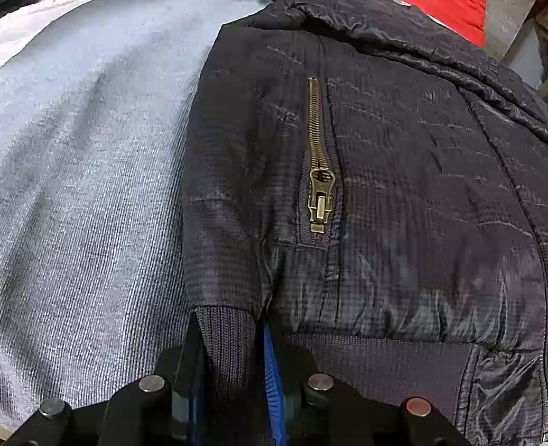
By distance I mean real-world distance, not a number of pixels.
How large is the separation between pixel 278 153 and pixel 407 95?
0.515 feet

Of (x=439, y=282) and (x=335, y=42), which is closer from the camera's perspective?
(x=439, y=282)

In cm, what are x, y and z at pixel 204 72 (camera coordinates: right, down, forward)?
(-4.2, -9.6, 18.8)

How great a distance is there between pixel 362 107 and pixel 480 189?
101 mm

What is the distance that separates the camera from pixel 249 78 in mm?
195

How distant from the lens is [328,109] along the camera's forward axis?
202mm

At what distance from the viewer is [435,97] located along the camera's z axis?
0.870 ft

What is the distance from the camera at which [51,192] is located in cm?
14.2

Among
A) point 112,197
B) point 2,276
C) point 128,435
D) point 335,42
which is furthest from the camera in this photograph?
point 335,42

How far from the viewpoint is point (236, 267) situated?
0.380ft

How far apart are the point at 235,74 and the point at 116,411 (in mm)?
191

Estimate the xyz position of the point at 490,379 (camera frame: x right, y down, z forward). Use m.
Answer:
(0.122, 0.082, 0.134)

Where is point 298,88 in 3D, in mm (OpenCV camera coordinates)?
(18, -90, 207)

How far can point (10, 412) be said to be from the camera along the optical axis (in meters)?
0.087

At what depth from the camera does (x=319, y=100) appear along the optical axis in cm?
20.6

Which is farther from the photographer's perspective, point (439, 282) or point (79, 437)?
point (439, 282)

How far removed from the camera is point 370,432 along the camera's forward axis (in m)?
0.060

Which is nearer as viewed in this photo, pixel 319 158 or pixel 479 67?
pixel 319 158

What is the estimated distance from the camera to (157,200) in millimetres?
150

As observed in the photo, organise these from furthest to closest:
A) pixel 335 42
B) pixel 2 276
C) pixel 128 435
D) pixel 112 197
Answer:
pixel 335 42 > pixel 112 197 > pixel 2 276 > pixel 128 435

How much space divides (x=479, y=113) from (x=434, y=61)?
0.073m

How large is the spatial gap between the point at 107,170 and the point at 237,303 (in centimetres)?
10.7

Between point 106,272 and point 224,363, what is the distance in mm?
69
